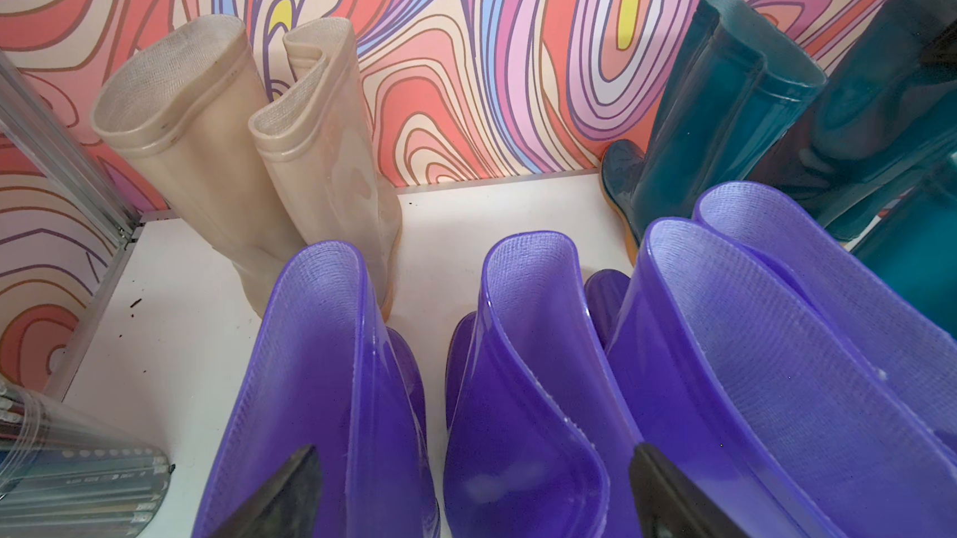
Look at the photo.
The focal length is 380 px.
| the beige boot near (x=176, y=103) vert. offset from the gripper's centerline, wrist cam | up: 60 millimeters |
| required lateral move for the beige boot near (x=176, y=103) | left |
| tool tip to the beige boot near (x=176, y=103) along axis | 193 millimeters |
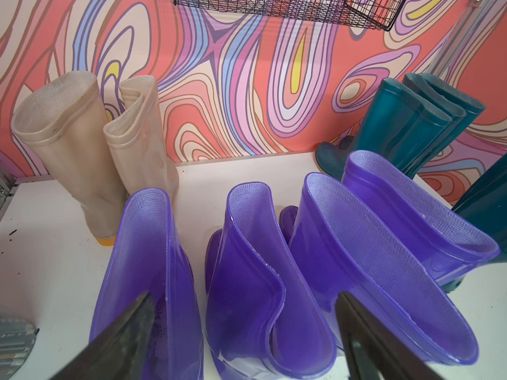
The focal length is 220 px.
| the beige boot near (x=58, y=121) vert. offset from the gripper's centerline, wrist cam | up: 29 millimeters |
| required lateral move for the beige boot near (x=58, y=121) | left |
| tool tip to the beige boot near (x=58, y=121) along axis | 200 millimeters |
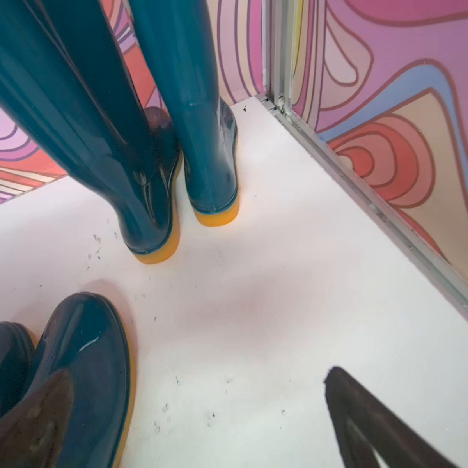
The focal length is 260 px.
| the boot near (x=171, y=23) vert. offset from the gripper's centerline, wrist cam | up: 121 millimeters |
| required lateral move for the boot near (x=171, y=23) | left |
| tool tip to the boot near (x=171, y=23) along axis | 118 millimeters |
